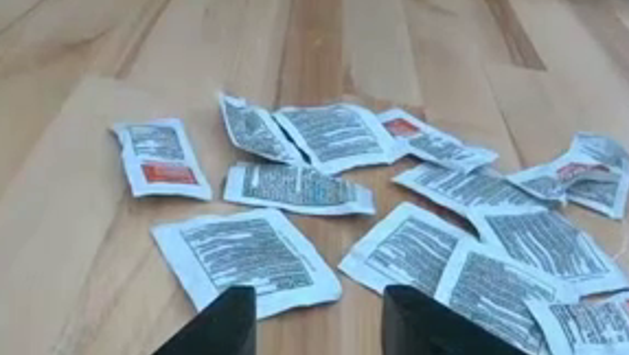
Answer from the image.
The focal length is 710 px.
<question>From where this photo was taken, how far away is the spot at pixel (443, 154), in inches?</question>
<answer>Roughly 13.5 inches</answer>
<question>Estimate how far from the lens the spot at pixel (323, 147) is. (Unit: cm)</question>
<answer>Roughly 32.6 centimeters</answer>
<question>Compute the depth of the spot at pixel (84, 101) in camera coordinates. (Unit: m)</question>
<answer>Roughly 0.330 meters</answer>
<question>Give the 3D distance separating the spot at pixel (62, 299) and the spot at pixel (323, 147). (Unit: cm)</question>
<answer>Roughly 14.3 centimeters</answer>
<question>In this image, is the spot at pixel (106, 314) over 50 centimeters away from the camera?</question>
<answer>No</answer>
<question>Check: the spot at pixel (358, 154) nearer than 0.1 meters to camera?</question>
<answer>No</answer>
